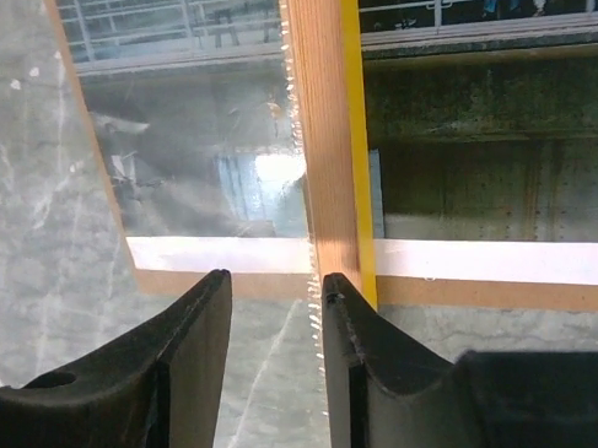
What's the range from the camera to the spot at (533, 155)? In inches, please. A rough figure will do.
It's about 6 in away.
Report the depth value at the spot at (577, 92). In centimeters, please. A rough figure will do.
14 cm or so.
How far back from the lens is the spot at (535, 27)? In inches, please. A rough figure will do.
It's roughly 5 in from the lens.
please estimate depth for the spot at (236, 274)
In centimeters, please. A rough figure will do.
Estimated at 20 cm.
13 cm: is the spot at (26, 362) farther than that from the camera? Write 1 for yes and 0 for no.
1
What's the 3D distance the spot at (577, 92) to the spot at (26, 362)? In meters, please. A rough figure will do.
I get 0.27 m.
